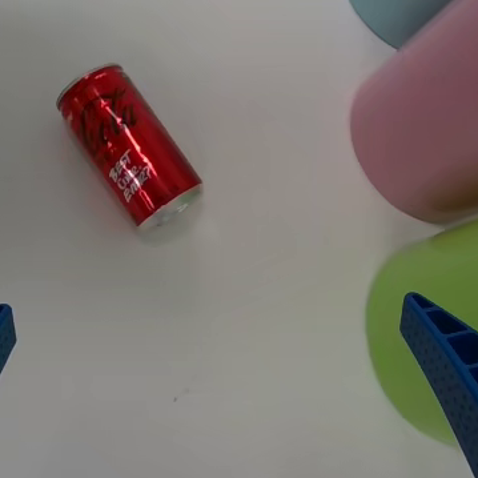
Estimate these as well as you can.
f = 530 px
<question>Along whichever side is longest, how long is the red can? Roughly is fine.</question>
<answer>Estimated 11 cm.</answer>
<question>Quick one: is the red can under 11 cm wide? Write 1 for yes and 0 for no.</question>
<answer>1</answer>
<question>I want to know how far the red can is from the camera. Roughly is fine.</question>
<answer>Roughly 32 cm.</answer>
